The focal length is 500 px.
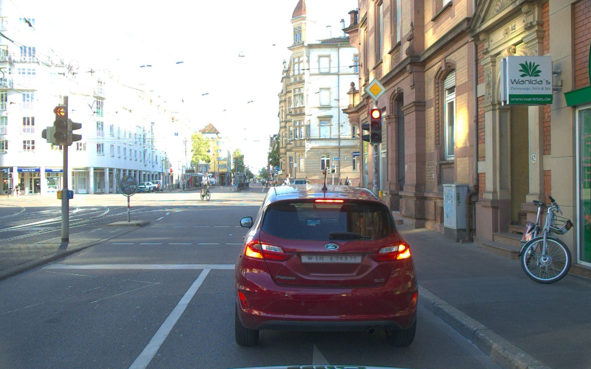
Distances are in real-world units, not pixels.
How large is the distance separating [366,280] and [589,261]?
15.9 ft

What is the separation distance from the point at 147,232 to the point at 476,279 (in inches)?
394

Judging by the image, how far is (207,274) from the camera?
819 centimetres

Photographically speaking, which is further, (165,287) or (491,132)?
(491,132)

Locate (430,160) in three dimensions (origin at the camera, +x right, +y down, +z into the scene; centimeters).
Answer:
(374, -58, 1431)

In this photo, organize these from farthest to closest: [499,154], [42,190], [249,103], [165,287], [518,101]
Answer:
1. [42,190]
2. [249,103]
3. [499,154]
4. [518,101]
5. [165,287]

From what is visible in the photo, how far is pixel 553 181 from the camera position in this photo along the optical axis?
26.7ft

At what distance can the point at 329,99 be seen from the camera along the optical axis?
62718 millimetres

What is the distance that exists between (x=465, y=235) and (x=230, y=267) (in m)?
5.59

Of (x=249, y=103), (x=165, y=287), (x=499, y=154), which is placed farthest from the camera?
(x=249, y=103)

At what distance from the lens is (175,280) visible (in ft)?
24.8

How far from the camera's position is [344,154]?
62.5 meters

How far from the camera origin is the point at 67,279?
7.66 m

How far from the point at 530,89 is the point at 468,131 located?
407 cm

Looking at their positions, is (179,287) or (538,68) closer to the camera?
(179,287)

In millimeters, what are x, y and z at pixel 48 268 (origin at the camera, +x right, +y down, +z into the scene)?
(-4336, 1435, 8554)

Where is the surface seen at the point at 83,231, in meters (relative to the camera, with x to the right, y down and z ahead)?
(-6.26, 1.38, 14.38)

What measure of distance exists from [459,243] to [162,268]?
6.45 metres

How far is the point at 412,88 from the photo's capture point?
14.9 m

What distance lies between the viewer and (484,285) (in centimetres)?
685

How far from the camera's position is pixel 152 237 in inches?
522

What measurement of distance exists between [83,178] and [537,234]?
229ft

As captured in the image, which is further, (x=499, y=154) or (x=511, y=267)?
(x=499, y=154)
